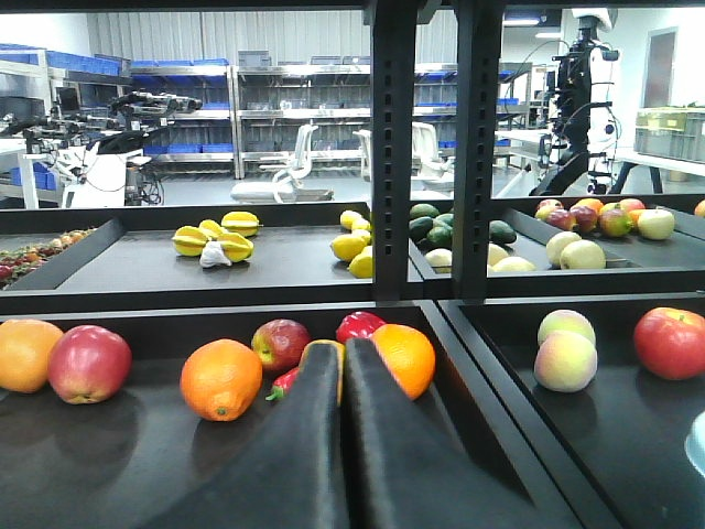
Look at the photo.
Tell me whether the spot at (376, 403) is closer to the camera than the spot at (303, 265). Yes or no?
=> yes
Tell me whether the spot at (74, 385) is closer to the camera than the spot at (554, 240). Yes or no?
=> yes
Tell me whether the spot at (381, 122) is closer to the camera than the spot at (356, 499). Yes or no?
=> no
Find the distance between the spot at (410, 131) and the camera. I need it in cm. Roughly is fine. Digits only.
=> 81
